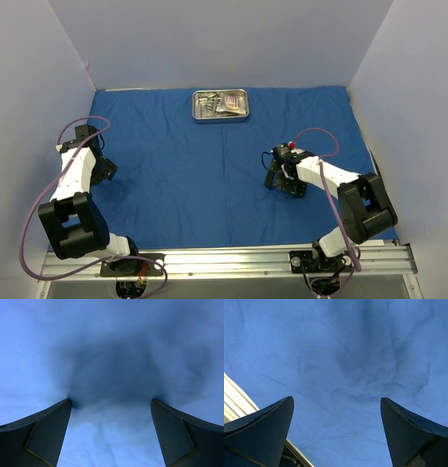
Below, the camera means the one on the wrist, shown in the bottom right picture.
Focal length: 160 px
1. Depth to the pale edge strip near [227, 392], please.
~30.1 centimetres
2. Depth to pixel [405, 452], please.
~9.0 centimetres
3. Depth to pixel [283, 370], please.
~25.2 centimetres
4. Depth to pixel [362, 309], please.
~18.8 centimetres
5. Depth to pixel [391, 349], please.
~20.1 centimetres
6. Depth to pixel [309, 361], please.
~23.5 centimetres
